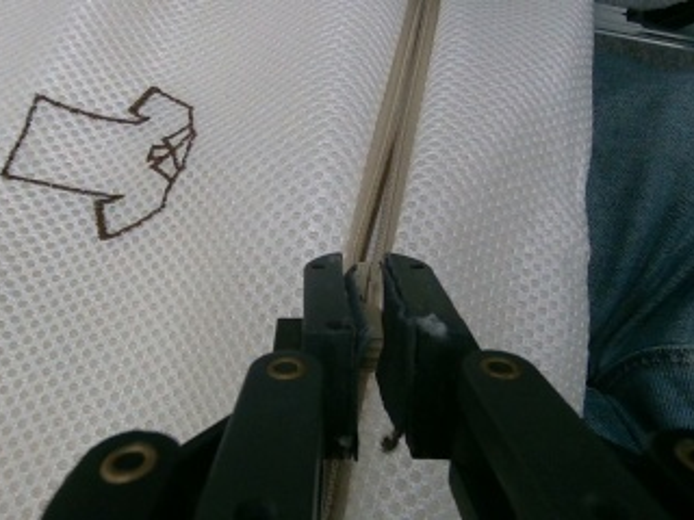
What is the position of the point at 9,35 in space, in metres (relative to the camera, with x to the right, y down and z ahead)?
(-0.132, -0.088, 0.177)

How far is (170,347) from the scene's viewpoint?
141 millimetres

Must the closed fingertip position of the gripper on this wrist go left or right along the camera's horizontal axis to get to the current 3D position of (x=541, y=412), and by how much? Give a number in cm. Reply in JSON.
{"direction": "right", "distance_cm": 2.0}

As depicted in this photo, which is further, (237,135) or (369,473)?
(237,135)

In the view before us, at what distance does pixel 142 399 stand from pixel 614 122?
0.252 m

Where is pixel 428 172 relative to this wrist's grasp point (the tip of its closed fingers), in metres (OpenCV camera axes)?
(0.023, -0.037, 0.048)

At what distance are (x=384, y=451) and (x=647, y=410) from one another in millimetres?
172

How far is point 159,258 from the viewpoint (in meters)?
0.151

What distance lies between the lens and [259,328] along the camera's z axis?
0.479ft

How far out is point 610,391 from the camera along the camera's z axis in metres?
0.245

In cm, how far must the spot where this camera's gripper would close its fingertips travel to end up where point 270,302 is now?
4.7

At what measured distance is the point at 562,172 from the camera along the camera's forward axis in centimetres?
16.8

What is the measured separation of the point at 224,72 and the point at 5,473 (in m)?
0.151

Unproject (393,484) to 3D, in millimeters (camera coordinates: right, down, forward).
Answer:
(11, 52, 108)

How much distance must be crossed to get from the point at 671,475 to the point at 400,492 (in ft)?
0.213

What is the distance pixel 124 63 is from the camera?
17.7 cm

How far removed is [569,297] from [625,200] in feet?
0.393

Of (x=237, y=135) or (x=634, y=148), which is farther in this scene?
(x=634, y=148)

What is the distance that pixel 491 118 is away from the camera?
0.173m

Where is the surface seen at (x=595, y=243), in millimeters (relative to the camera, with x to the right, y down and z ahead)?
(129, -8, 251)

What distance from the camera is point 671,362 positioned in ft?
0.716

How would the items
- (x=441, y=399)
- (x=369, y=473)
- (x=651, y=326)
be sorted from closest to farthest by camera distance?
(x=441, y=399) → (x=369, y=473) → (x=651, y=326)

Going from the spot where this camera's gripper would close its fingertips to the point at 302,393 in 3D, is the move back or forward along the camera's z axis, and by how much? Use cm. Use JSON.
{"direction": "back", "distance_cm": 4.8}

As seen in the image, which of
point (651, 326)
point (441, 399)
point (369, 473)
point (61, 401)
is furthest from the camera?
point (651, 326)

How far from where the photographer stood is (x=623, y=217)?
24.3 cm

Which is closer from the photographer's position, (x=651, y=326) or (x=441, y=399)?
(x=441, y=399)
